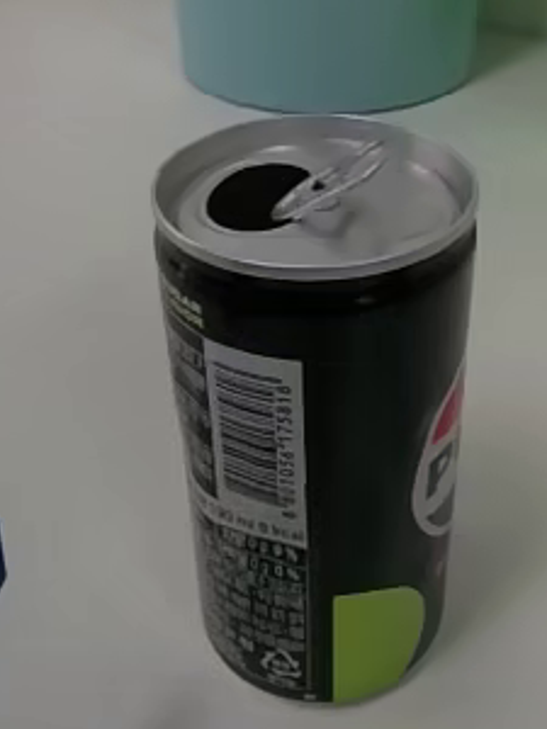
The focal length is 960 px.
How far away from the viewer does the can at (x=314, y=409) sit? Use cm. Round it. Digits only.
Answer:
15
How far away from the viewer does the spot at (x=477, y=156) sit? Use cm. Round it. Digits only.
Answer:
38
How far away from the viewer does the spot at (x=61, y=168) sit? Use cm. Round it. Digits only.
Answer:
39
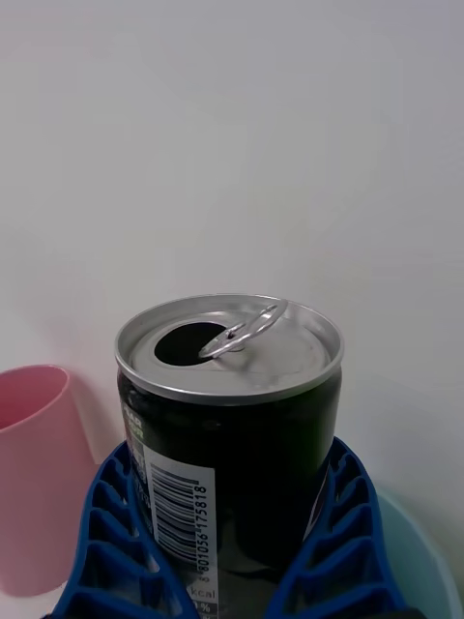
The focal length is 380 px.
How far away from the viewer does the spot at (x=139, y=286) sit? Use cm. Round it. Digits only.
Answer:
33
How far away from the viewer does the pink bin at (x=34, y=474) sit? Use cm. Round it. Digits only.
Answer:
40
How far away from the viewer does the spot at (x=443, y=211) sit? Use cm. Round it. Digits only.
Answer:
17
